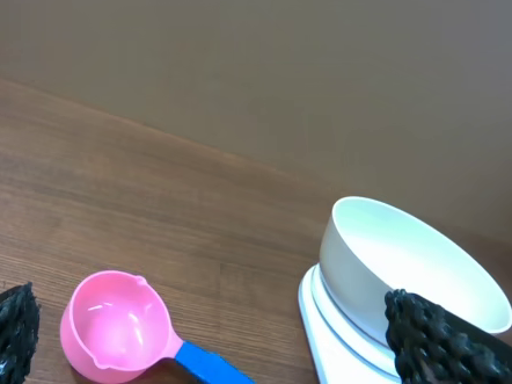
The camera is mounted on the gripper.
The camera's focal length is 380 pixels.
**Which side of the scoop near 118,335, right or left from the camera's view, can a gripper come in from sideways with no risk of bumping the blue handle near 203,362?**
left

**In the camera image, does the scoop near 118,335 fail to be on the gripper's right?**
yes

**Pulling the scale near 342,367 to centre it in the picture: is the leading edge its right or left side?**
left

